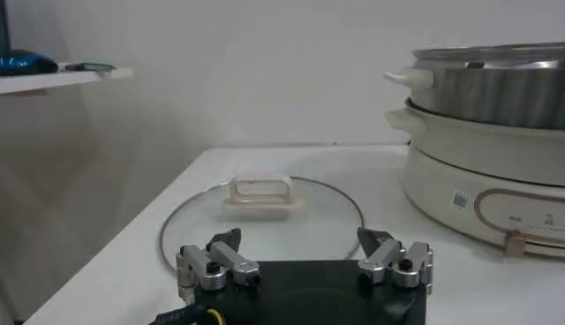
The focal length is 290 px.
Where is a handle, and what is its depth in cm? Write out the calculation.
Location: (415, 78)
Edge pixels: (387, 79), (433, 79)
Size in pixels = 433 − 387 = 46 px
Real size ≈ 5.8 cm
Distance = focal length × real size ÷ size in pixels = 290 × 5.8 ÷ 46 = 36.6 cm
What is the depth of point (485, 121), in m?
0.303
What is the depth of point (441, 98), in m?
0.343
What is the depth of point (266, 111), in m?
0.725
